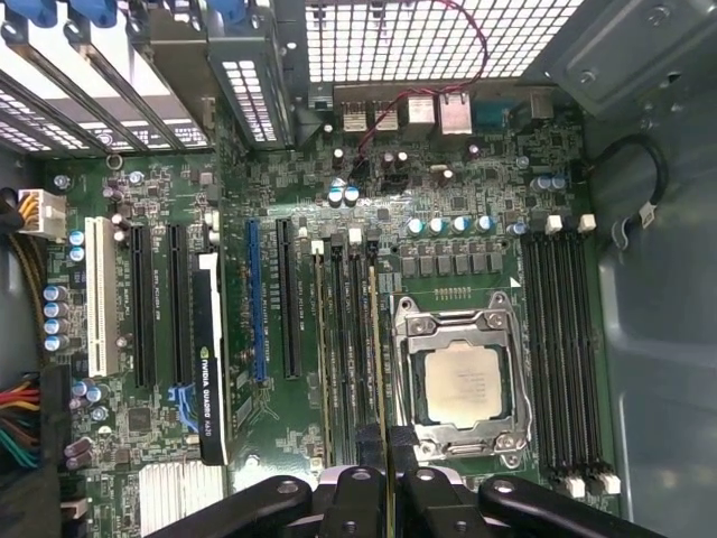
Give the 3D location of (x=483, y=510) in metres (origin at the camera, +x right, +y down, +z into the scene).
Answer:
(0.030, 0.057, 0.106)

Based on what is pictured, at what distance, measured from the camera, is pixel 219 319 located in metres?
0.184

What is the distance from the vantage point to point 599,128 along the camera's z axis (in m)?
0.256

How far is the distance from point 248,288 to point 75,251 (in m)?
0.101

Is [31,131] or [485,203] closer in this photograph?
[31,131]

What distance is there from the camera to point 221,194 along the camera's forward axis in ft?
0.606

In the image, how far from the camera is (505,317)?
0.258 metres

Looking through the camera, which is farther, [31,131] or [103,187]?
[103,187]

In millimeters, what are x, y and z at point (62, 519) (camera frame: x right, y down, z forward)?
(-156, 129, 231)

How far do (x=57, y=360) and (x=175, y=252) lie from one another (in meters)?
0.086

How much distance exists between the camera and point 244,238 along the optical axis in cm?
22.9

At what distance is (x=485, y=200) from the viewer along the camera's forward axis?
267 millimetres

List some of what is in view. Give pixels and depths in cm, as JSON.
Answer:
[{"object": "CPU socket", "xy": [465, 387], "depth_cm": 25.0}, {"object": "black graphics card", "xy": [207, 359], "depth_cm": 18.3}]

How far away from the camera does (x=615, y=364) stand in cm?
25.8

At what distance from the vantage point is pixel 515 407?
0.256 m

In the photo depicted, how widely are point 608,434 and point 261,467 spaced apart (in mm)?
204

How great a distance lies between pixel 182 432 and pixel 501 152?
9.77 inches

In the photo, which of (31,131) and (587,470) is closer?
(31,131)
